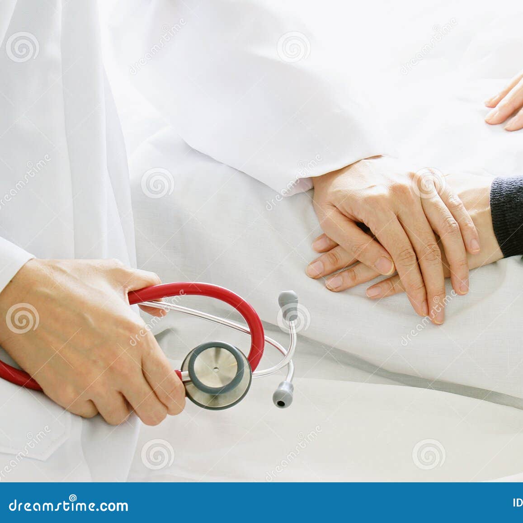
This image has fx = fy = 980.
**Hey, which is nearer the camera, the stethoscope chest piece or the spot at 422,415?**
The stethoscope chest piece sits closer.

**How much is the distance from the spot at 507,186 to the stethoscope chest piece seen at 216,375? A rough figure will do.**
Roughly 28 cm.

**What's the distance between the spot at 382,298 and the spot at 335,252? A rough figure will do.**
About 5 cm apart.

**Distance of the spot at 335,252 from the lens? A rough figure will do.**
Estimated at 76 cm.

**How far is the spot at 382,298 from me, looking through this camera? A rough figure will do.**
76 cm from the camera.

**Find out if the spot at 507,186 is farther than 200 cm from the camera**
No.

